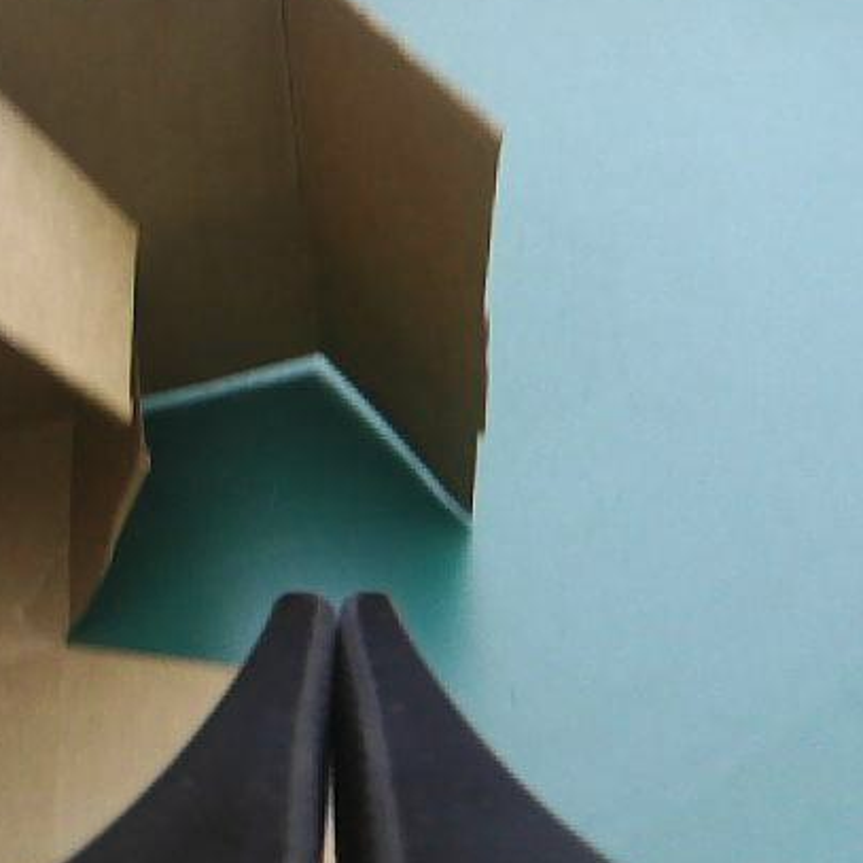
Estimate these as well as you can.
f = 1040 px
the box near column 242, row 236 left/right from fingers (millimeters): left 29
the box near column 242, row 236 depth from viewpoint (millimeters): 355
